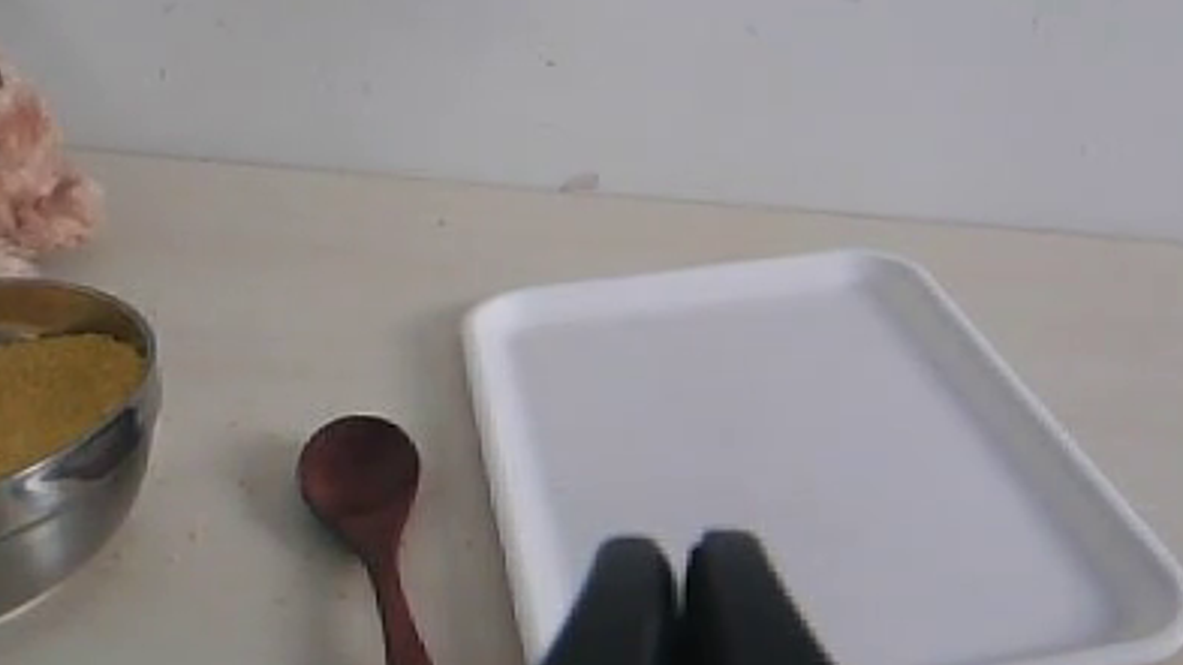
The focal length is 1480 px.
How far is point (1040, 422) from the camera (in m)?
0.533
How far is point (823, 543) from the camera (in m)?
0.484
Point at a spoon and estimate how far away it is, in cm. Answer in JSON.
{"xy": [356, 470], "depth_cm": 50.1}
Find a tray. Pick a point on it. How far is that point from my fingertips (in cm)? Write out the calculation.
Where the fingertips would meet: at (682, 638), depth ≈ 12.0 cm
Tray: at (811, 404), depth ≈ 55.9 cm
Forward = object depth - fingertip depth = 55.9 - 12.0 = 43.9 cm
Right of the fingertips ≈ 4.7 cm
Down from the fingertips ≈ 2.9 cm
Straight-line distance = sqrt(forward^2 + right^2 + down^2) = sqrt(43.9^2 + 4.7^2 + 2.9^2) = 44.2 cm
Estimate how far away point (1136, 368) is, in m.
0.586
